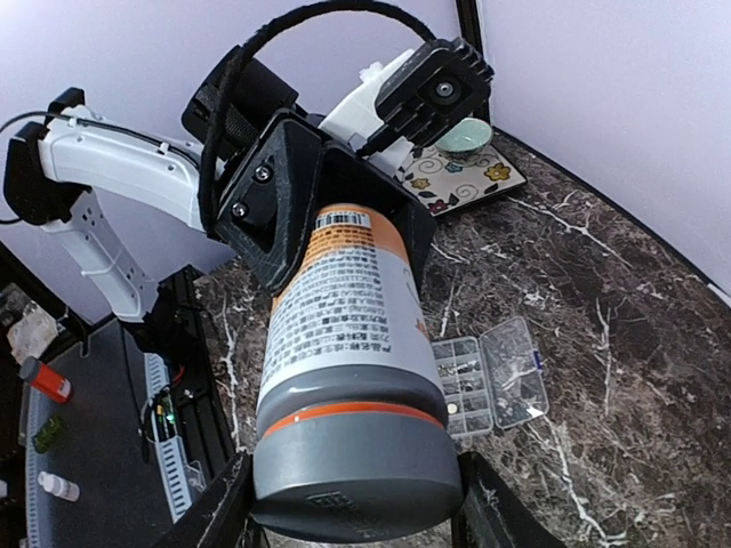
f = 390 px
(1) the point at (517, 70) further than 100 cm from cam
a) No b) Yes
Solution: a)
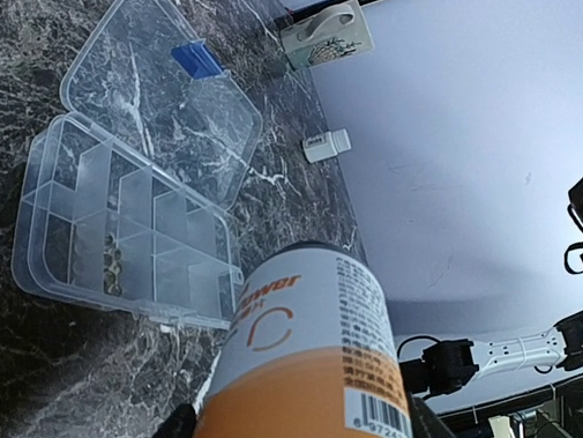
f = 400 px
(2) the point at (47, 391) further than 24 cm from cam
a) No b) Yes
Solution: a)
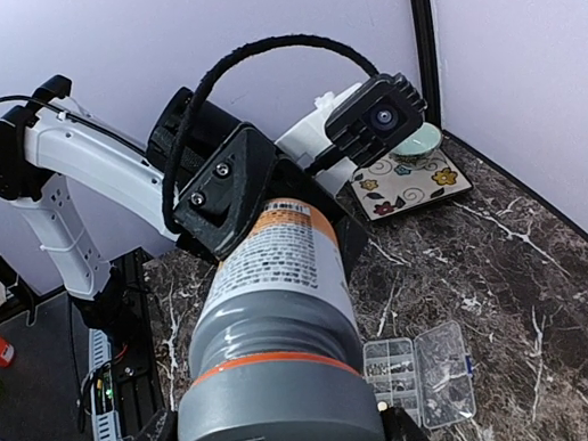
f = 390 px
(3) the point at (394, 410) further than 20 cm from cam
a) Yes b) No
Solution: b)
